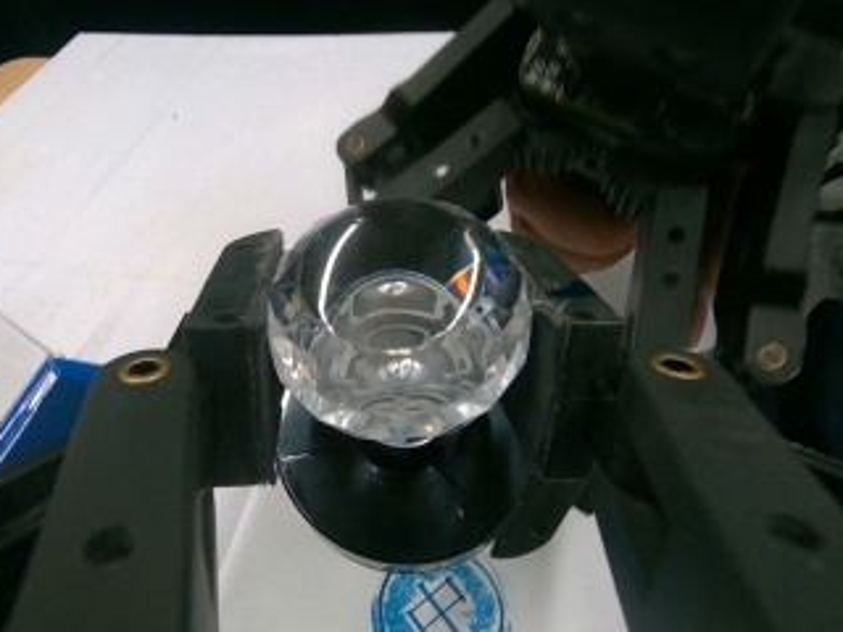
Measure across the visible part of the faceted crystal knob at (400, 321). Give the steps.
Real span: about 4.1 cm
Opposite edges: (400, 201), (400, 446)
Span in pixels = 446 - 201 = 245 px
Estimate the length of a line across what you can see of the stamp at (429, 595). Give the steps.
Real span: about 4.0 cm
Opposite edges: (378, 595), (501, 595)
Span in pixels = 501 - 378 = 123 px
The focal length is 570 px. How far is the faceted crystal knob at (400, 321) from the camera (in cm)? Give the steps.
Depth = focal length * real span / span in pixels = 570 * 4.1 / 245 = 9.5 cm
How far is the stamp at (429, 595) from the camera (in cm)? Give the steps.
Depth = focal length * real span / span in pixels = 570 * 4.0 / 123 = 18.5 cm
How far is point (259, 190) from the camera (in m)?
0.34
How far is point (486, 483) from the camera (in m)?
0.10
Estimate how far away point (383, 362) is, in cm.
8.2
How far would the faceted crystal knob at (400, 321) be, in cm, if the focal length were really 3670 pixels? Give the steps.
Depth = focal length * real span / span in pixels = 3670 * 4.1 / 245 = 61.4 cm
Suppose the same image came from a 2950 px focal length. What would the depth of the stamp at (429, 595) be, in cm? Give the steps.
Depth = focal length * real span / span in pixels = 2950 * 4.0 / 123 = 95.9 cm
